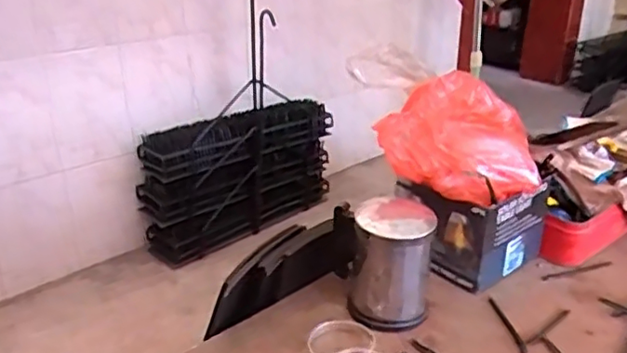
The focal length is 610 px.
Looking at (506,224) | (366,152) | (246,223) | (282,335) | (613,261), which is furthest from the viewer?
(366,152)

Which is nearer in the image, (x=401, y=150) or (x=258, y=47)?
(x=401, y=150)

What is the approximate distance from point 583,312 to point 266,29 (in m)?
1.153

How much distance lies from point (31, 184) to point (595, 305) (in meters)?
1.308

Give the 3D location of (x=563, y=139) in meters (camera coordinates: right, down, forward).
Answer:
(0.360, -0.053, 0.880)

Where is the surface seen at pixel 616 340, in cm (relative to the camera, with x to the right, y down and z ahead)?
(30.6, 16.6, 61.6)

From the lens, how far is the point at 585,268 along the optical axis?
0.723 meters

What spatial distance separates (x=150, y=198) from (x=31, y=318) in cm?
40.5

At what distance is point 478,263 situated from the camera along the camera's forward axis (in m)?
0.657

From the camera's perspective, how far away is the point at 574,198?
75.6cm

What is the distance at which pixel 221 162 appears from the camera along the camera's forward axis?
1660mm

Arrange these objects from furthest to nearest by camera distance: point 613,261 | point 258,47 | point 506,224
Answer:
point 258,47 → point 613,261 → point 506,224

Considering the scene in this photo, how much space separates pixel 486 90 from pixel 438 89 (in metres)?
0.068

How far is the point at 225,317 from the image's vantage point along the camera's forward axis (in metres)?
0.630

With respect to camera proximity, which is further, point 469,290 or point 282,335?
point 469,290

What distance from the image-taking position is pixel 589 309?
2.176ft

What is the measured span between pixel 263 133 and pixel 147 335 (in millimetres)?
635

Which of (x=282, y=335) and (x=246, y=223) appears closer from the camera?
(x=282, y=335)

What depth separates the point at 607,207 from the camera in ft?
2.467

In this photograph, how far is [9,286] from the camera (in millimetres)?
1553

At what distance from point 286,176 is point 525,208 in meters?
1.213

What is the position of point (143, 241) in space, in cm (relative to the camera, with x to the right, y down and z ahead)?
(-47.1, 18.2, 169.1)

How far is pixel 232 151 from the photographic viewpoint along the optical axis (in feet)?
5.489
